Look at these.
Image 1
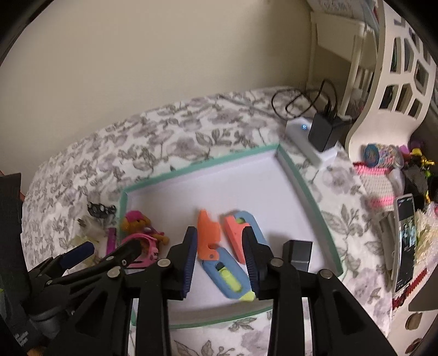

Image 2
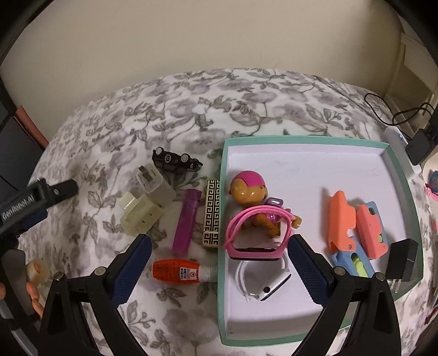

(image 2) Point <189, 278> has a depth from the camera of 5.9 in.
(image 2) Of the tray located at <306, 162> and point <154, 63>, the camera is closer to the tray located at <306, 162>.
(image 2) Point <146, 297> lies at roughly 6.2 in from the camera.
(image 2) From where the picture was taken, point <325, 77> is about 13.3 in away.
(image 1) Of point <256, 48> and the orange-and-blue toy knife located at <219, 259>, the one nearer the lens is the orange-and-blue toy knife located at <219, 259>.
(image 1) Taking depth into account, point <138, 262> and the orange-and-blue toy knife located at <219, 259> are 4.3 in apart.
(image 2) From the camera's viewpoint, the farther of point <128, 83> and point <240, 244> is point <128, 83>.
